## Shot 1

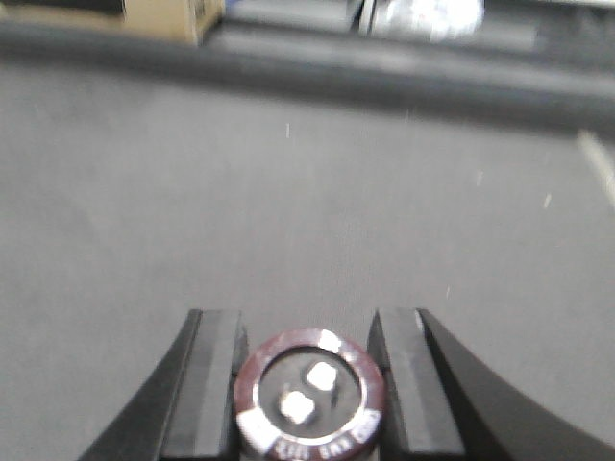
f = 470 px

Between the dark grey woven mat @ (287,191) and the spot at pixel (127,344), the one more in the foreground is the spot at pixel (127,344).
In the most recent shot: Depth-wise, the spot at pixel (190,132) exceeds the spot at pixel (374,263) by 20 cm.
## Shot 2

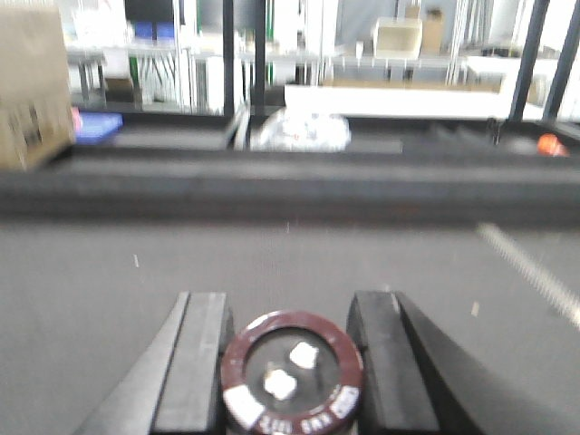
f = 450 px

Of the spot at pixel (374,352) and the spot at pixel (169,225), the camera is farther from the spot at pixel (169,225).
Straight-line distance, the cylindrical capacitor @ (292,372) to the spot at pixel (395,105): 195 cm.
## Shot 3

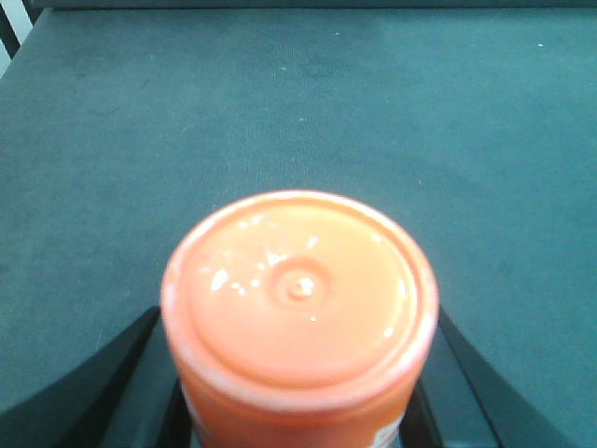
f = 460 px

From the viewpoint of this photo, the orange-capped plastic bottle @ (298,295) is 8 cm away.
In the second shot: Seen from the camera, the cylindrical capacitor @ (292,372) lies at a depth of 9 cm.
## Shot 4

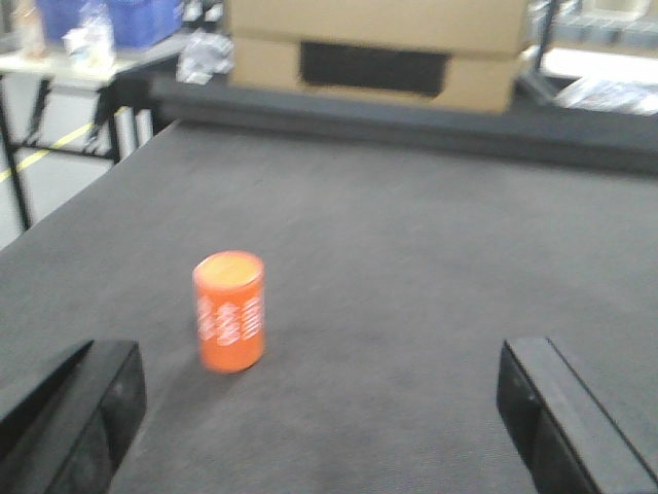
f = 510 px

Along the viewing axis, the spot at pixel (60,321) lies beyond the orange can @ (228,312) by 8 cm.
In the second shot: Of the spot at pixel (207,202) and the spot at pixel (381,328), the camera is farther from the spot at pixel (207,202).
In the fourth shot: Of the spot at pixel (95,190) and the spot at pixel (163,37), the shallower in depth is the spot at pixel (95,190).
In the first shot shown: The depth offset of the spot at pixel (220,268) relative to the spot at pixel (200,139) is -20 cm.
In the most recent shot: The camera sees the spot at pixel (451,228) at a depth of 62 cm.
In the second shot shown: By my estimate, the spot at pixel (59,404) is 36 cm from the camera.
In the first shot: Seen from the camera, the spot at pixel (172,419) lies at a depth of 8 cm.
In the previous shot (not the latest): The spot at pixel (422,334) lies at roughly 8 cm from the camera.
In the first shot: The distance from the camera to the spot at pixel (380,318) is 11 cm.
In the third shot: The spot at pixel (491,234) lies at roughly 49 cm from the camera.
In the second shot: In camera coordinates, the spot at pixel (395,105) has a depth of 193 cm.
